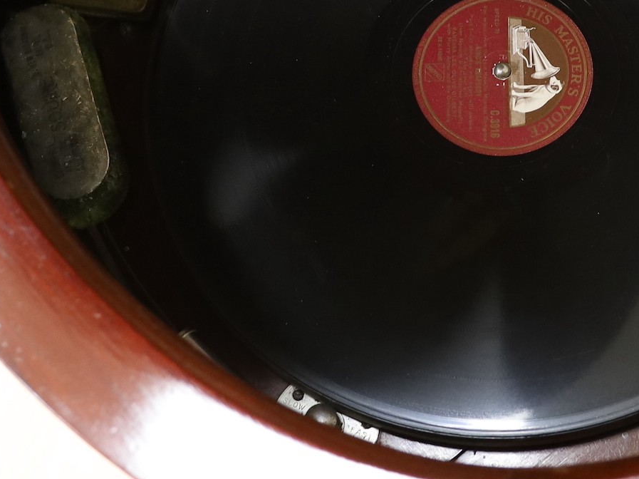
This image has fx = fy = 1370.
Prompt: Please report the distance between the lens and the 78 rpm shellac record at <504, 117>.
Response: It's roughly 589 mm from the lens.

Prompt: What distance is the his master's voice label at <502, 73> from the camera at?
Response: About 594 mm from the camera.

